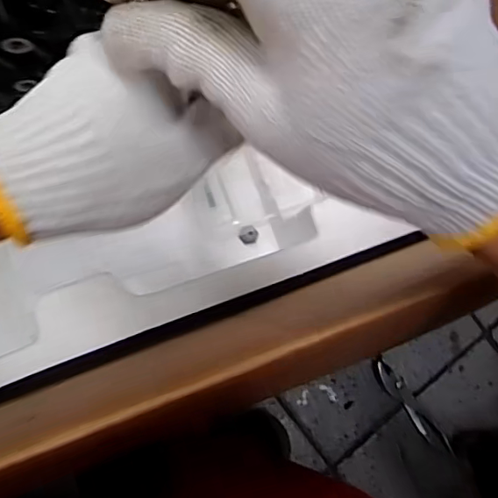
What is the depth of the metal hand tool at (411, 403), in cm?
75.5
